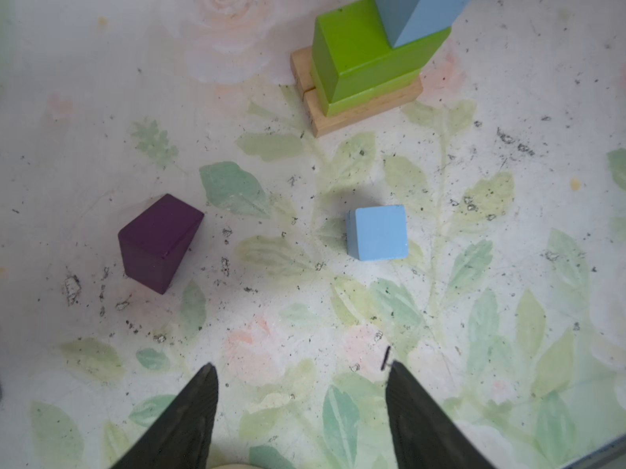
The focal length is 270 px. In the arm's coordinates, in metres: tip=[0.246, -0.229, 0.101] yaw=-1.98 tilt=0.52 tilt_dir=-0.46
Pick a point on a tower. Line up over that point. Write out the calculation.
Tower: at (365, 69)
Going straight down, the gripper lands at: (297, 316)
Error right in the picture: about 0.032 m
Error up in the picture: about 0.126 m
Picture right, in the arm's axes = (cos(yaw), sin(yaw)) = (cos(-1.98), sin(-1.98)) = (-0.398, -0.917)
Picture up, in the arm's axes = (-sin(yaw), cos(yaw)) = (0.917, -0.398)
Move = error right * picture right + error up * picture up = 0.032 * (-0.398, -0.917) + 0.126 * (0.917, -0.398) = (0.103, -0.079) m
New position = tip + move = (0.246, -0.229) + (0.103, -0.079) = (0.349, -0.308) m
Distance to move = sqrt(0.103^2 + (-0.079)^2) = 0.130 m
Lined up before moving (within 0.02 m)? 0.130 >= 0.02, so no
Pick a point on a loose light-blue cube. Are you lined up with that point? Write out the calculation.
Loose light-blue cube: at (376, 233)
Going straight down, the gripper lands at: (297, 316)
Error right in the picture: about 0.045 m
Error up in the picture: about 0.052 m
Picture right, in the arm's axes = (cos(yaw), sin(yaw)) = (cos(-1.98), sin(-1.98)) = (-0.398, -0.917)
Picture up, in the arm's axes = (-sin(yaw), cos(yaw)) = (0.917, -0.398)
Move = error right * picture right + error up * picture up = 0.045 * (-0.398, -0.917) + 0.052 * (0.917, -0.398) = (0.030, -0.062) m
New position = tip + move = (0.246, -0.229) + (0.030, -0.062) = (0.276, -0.291) m
Distance to move = sqrt(0.030^2 + (-0.062)^2) = 0.069 m
Lined up (within 0.02 m)? 0.069 >= 0.02, so no
